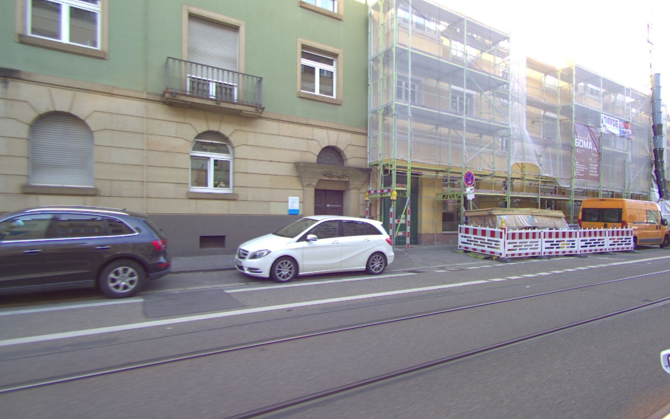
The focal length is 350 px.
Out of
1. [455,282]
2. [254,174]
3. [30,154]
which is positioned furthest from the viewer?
[254,174]

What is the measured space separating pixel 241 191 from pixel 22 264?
256 inches

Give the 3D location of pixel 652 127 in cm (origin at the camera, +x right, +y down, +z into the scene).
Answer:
(2153, -529, 2393)

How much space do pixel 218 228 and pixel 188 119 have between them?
3401 millimetres

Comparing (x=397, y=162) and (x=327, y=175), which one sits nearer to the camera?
(x=327, y=175)

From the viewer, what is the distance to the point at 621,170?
2231 cm

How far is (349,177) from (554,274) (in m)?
7.51

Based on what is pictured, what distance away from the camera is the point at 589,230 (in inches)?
597

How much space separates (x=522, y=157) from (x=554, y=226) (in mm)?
4370

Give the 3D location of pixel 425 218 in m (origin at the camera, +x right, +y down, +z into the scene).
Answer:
(4.19, 0.41, 16.28)

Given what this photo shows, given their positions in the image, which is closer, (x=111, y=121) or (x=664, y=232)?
(x=111, y=121)

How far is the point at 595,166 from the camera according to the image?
2063cm

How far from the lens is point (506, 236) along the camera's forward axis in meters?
12.9

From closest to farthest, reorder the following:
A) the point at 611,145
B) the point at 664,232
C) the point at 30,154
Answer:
the point at 30,154 → the point at 664,232 → the point at 611,145

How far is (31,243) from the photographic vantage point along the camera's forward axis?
5.92 meters

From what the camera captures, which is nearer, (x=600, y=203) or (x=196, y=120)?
(x=196, y=120)

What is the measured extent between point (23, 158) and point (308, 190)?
8069 mm

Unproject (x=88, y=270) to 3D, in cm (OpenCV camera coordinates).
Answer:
(-448, 106, 642)

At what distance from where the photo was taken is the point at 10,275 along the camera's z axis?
19.2 ft

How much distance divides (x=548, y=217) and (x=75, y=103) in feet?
57.6

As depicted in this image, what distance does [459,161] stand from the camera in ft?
57.0

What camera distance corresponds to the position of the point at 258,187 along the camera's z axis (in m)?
12.1

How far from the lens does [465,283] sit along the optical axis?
783 centimetres
